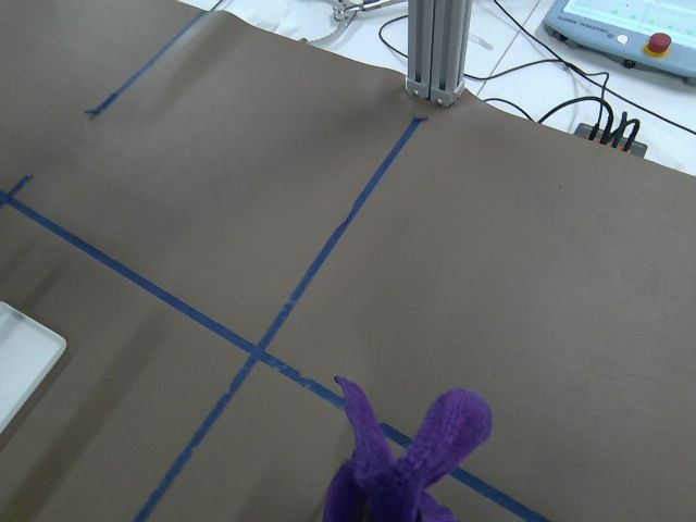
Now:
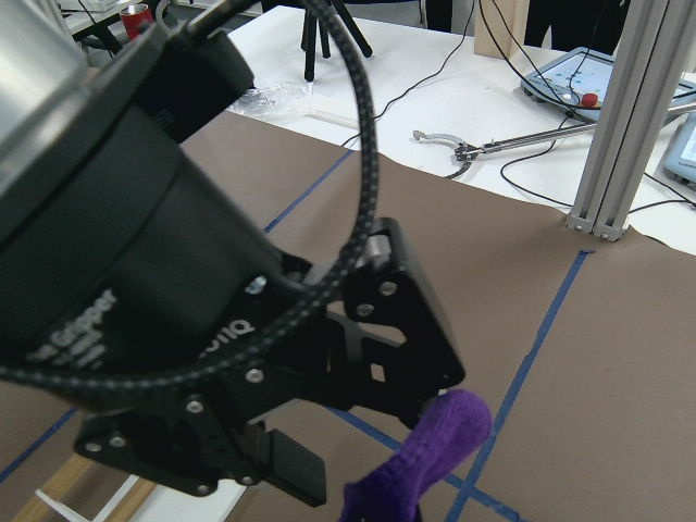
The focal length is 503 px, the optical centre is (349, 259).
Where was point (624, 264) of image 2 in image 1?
[455, 130]
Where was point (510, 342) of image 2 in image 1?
[325, 214]
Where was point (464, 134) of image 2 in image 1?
out of view
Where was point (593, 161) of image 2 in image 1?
[414, 15]
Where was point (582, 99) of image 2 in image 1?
out of view
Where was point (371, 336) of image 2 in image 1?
moved
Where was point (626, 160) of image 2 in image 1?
[443, 14]
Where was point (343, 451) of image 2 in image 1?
[149, 325]
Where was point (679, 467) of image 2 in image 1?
[453, 324]
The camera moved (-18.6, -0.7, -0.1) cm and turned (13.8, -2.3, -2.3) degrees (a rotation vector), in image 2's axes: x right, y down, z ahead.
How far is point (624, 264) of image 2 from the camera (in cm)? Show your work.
Match in image 1: (455, 130)
Lens distortion: small
Without the rotation = (455, 130) rotated by (-13.8, 2.3, 2.3) degrees = (475, 258)
Parallax in x = 475 − 624 = -149 px
Pixels from centre = 475 − 349 = 126 px
Depth = (focal length × move right − pixels from centre × move ahead) / parallax = (503 × (-18.6) − 126 × (-0.1)) / (-149) = (-9355.8 − (-12.6)) / (-149) = -9343.2 / (-149) = 62.7 cm
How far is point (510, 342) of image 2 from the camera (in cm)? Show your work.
Match in image 1: (325, 214)
Lens distortion: small
Without the rotation = (325, 214) rotated by (-13.8, 2.3, 2.3) degrees = (345, 335)
Parallax in x = 345 − 510 = -165 px
Pixels from centre = 345 − 349 = -4 px
Depth = (focal length × move right − pixels from centre × move ahead) / parallax = (503 × (-18.6) − (-4) × (-0.1)) / (-165) = (-9355.8 − 0.4) / (-165) = -9356.2 / (-165) = 56.7 cm
